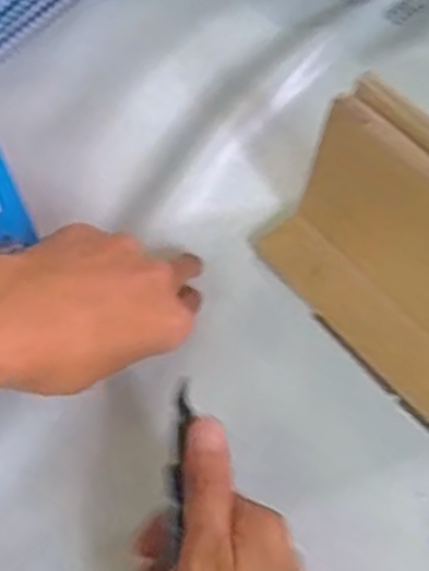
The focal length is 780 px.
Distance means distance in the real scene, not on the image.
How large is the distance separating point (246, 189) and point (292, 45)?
0.408 ft

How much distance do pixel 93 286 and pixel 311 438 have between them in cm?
15.7

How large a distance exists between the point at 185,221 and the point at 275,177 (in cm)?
6.7

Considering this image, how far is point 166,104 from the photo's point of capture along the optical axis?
0.497m

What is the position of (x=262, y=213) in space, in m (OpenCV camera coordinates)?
(0.029, -0.045, 0.469)

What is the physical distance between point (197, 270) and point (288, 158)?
0.347 feet

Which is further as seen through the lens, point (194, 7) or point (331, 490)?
point (194, 7)

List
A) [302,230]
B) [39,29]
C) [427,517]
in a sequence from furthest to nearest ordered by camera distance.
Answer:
[39,29], [302,230], [427,517]

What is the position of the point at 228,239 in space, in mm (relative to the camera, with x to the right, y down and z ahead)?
(8, -28, 457)

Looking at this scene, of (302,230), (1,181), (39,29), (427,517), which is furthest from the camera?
(39,29)

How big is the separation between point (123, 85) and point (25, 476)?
10.08 inches

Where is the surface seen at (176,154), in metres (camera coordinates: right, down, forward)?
(-0.024, -0.083, 0.478)

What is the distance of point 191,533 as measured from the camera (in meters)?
0.303

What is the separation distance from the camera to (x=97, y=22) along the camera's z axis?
1.717 ft

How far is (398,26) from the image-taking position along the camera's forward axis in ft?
1.767

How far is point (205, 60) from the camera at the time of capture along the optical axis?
512mm

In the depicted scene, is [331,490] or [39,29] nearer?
[331,490]

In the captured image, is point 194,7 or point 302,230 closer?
point 302,230

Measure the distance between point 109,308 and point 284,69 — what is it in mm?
271

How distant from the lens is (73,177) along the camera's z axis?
46.6 cm

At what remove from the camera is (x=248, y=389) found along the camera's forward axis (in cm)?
40.7

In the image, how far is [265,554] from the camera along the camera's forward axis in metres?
0.304

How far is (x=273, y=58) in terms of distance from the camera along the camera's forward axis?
518 mm
